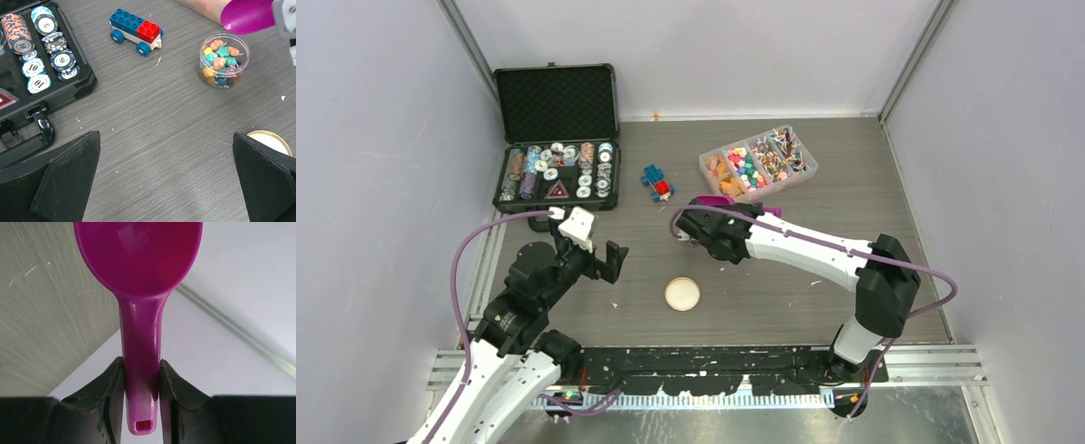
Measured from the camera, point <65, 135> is 40.2 centimeters away.
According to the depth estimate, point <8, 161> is 37.3 centimeters from the camera.
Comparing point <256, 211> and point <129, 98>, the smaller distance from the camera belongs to point <256, 211>.
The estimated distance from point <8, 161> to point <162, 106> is 25.9 centimeters.
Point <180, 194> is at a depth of 34.1 centimeters.
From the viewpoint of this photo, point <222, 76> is 37.7 centimeters away.
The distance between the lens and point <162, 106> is 40.2 centimeters.
